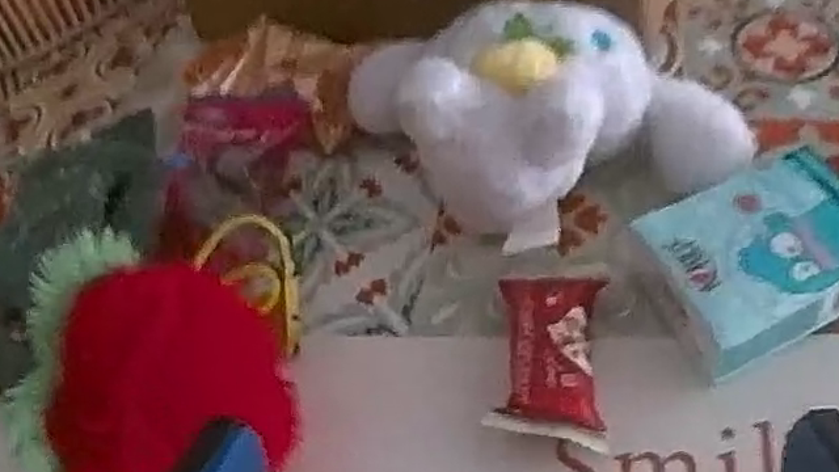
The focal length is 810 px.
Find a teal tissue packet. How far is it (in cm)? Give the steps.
Pixel: (766, 256)
Endpoints: (728, 178), (808, 337)
Size in pixels = √((808 - 728)² + (337 - 178)²) = 178 px
True size ≈ 5.4 cm
Distance from the camera = focal length · true size / size in pixels = 810 · 5.4 / 178 = 24.6 cm
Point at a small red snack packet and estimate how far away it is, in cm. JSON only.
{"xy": [549, 354], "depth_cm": 22.4}
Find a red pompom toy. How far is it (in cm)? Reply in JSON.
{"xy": [169, 380], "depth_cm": 19.1}
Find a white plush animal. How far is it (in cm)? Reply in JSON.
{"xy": [536, 118], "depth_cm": 23.3}
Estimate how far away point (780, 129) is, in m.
0.298
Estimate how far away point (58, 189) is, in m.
0.267
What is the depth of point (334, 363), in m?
0.252
